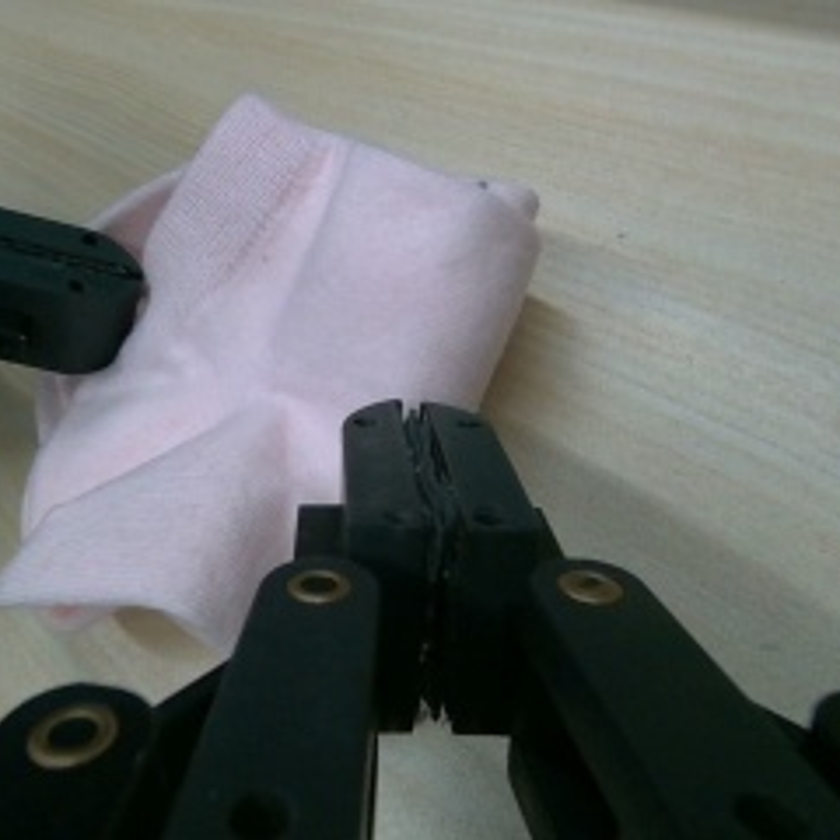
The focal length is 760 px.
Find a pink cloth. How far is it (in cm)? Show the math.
Location: (337, 260)
Edge pixels: (188, 625), (349, 140)
Size in the image = √((349 − 188)² + (625 − 140)²) = 511 px
Actual size ≈ 6.9 cm
Distance from the camera = focal length × actual size ÷ size in the image = 760 × 6.9 ÷ 511 = 10.3 cm
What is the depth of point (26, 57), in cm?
25.3
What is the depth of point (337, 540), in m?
0.081
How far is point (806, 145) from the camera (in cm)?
12.4
